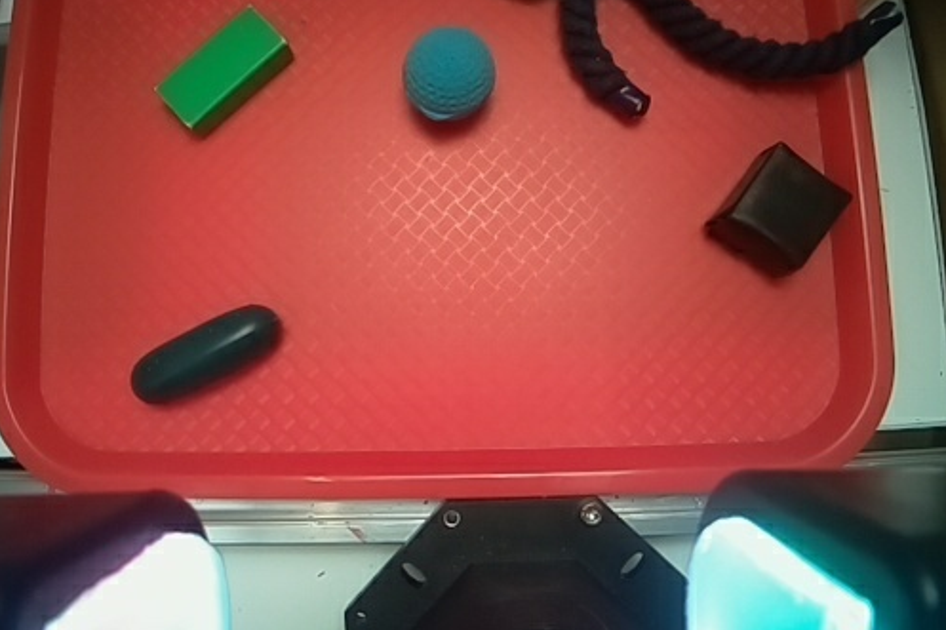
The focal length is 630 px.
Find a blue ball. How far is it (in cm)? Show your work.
Position in the image: (448, 73)
Edge pixels: (450, 27), (450, 122)
Size in pixels = 122 - 27 = 95 px
Physical size ≈ 4.0 cm
Distance from the camera = focal length × physical size / size in pixels = 630 × 4.0 / 95 = 26.5 cm
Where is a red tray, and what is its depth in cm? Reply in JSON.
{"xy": [433, 391], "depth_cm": 28.1}
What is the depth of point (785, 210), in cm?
26.5
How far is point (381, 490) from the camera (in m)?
0.266
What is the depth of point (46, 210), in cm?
29.1
